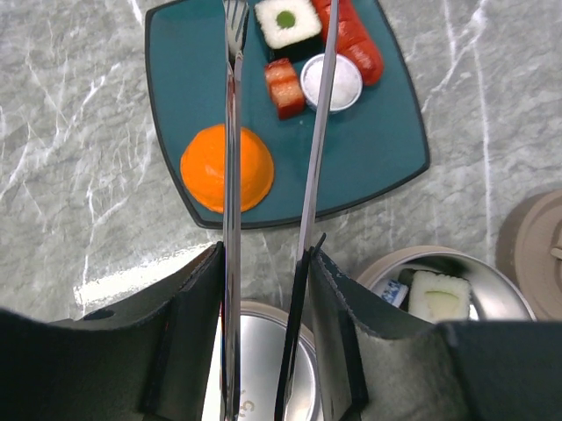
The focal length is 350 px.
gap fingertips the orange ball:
90 millimeters
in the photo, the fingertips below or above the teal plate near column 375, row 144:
below
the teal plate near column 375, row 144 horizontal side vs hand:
right
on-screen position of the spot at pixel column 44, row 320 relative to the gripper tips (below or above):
below
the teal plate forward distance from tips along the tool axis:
116 millimeters
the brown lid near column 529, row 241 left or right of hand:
right
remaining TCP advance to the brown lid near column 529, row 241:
60 millimeters
